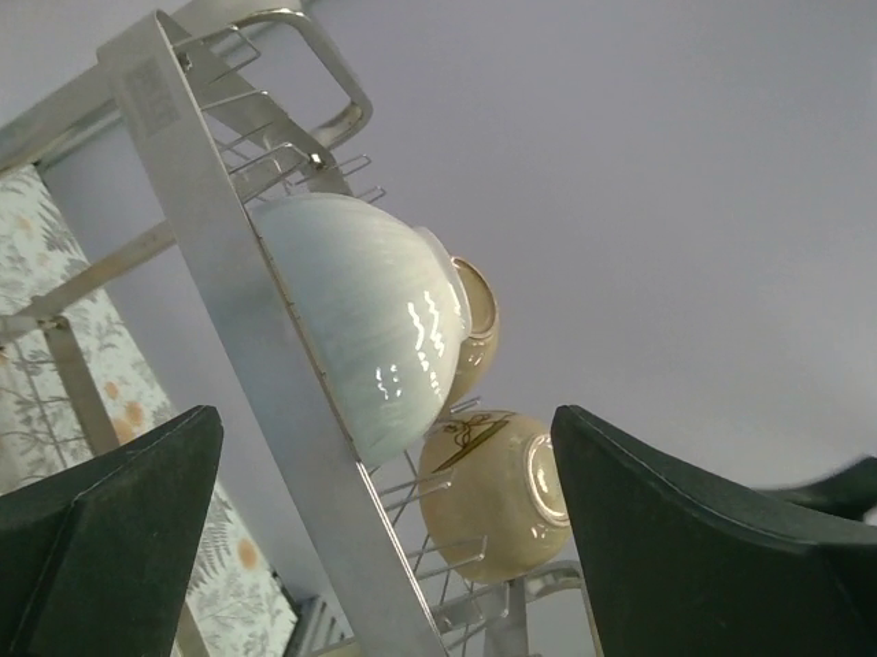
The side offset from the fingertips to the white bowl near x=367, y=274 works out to 0.9 cm left.
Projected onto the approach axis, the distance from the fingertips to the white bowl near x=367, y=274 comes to 7.3 cm.
